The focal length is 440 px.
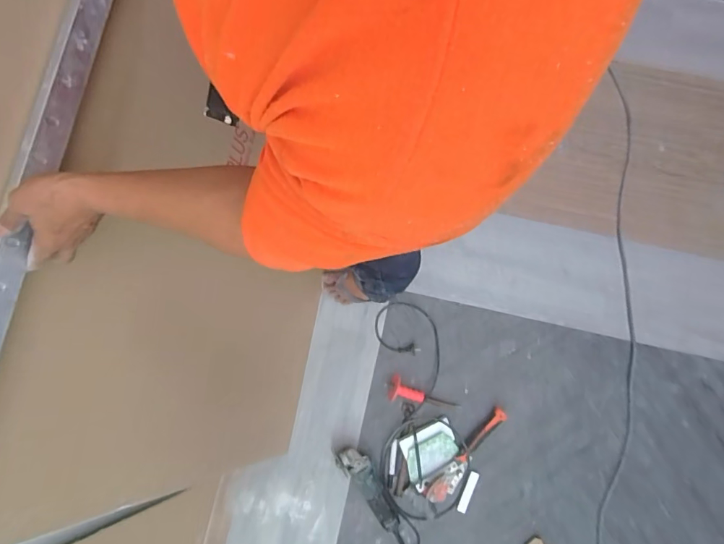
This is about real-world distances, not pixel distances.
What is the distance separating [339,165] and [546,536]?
1.417m

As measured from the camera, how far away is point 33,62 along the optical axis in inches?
20.82

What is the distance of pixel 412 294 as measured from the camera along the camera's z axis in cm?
137.4

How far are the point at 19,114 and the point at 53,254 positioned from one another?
169mm

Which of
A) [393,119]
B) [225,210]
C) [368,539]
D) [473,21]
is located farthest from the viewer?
[368,539]

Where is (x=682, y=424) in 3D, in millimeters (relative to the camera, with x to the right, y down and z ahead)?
(957, 454, 1324)

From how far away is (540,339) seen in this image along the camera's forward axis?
4.461 ft

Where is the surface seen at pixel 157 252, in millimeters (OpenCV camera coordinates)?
(-366, -35, 791)

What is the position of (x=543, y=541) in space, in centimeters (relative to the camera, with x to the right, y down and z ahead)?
(50.6, 75.0, 123.5)

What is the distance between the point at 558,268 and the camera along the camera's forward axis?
1.402 meters

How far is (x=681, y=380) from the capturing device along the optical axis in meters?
1.354

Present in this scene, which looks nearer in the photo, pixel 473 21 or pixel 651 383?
pixel 473 21

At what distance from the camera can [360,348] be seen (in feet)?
4.421

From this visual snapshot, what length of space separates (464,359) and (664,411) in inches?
24.31

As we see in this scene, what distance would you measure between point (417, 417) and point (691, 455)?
2.641 ft

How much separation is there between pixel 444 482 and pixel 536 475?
0.884 feet

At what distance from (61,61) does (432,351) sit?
1107 mm

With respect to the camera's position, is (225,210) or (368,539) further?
(368,539)

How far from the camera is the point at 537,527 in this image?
4.081ft

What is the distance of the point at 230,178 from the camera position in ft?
1.355

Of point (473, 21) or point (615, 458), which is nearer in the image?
point (473, 21)

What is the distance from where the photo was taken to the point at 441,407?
4.264ft

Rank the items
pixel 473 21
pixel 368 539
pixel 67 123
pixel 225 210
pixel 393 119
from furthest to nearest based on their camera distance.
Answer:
1. pixel 368 539
2. pixel 67 123
3. pixel 225 210
4. pixel 393 119
5. pixel 473 21
